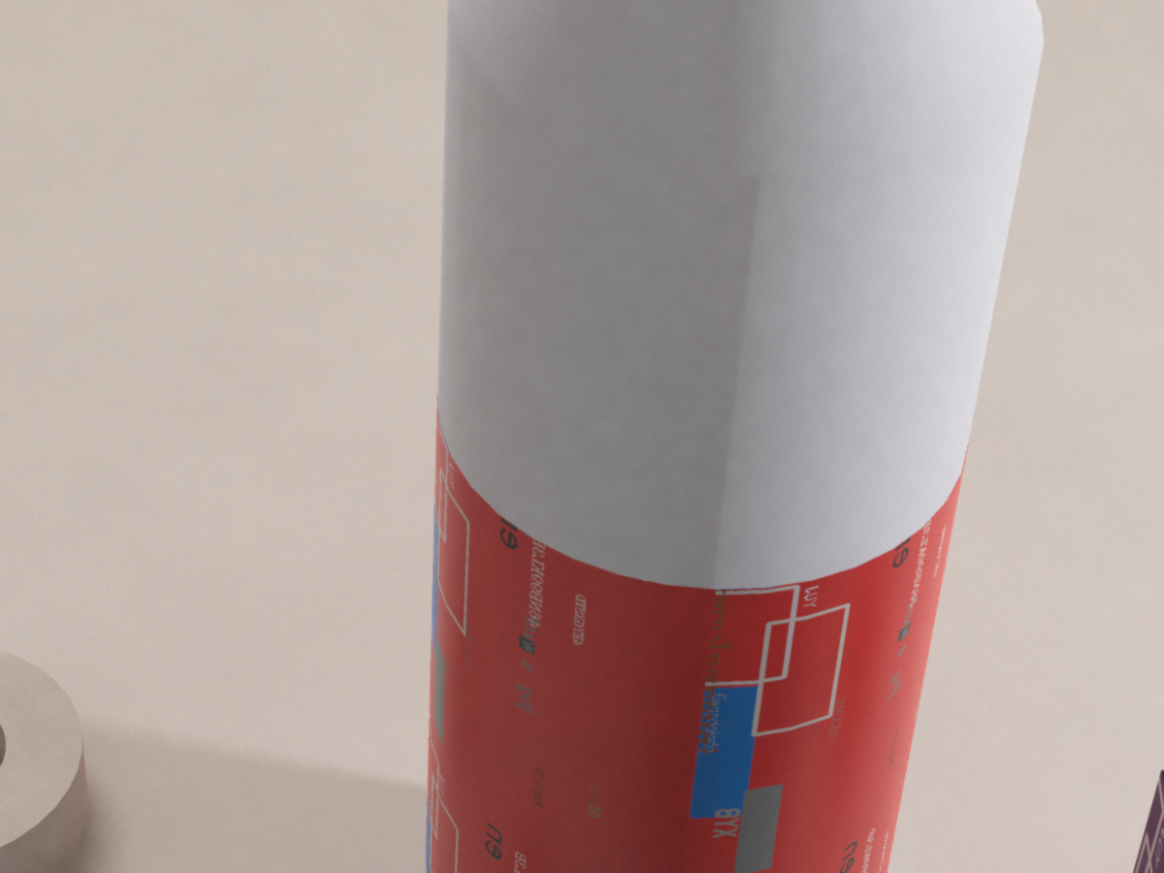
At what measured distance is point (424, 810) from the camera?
596 mm

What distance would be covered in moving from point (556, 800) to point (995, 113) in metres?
0.145

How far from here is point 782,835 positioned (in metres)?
0.470

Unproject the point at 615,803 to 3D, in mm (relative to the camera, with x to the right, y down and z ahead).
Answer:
(6, 61, 462)

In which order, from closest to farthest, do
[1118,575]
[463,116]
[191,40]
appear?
[463,116], [1118,575], [191,40]

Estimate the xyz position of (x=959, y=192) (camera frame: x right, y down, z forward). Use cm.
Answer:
(5.3, -3.5, 39.4)

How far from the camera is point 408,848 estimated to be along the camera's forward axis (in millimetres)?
588

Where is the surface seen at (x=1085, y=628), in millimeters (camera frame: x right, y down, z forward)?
(118, 45, 649)

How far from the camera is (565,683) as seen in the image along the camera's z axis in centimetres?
44.9

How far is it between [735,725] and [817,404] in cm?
6.7

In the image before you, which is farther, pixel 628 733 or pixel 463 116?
pixel 628 733

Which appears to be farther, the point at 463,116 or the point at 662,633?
the point at 662,633

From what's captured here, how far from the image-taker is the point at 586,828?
46.8cm

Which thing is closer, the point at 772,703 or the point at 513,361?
the point at 513,361

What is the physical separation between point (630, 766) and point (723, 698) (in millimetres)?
22

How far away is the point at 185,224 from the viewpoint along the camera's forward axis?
29.53 inches

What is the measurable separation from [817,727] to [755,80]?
12.6 cm

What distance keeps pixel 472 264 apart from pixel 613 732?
0.085 metres

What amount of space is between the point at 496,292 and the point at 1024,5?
0.088 meters

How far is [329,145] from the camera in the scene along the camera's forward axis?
2.564 feet

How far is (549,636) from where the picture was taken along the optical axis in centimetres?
44.5

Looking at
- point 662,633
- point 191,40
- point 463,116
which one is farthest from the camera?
point 191,40

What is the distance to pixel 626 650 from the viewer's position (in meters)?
0.439
